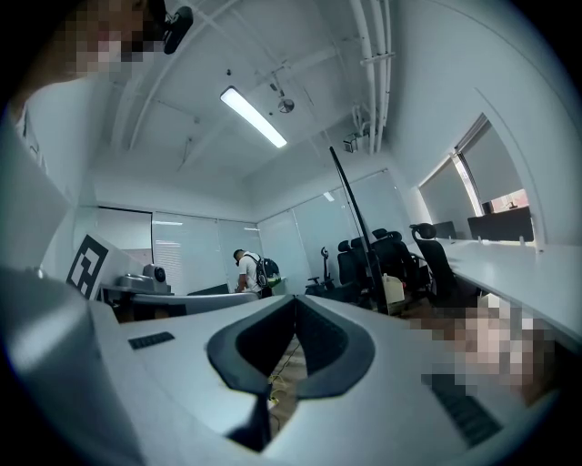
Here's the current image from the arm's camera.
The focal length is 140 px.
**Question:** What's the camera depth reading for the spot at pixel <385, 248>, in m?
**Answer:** 2.17 m

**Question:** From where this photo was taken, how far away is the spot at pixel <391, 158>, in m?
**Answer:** 2.27 m

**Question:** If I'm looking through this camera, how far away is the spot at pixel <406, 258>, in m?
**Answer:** 1.38 m

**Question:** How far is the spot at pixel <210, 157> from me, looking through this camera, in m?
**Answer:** 2.49 m

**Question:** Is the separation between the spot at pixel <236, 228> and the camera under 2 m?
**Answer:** Nope

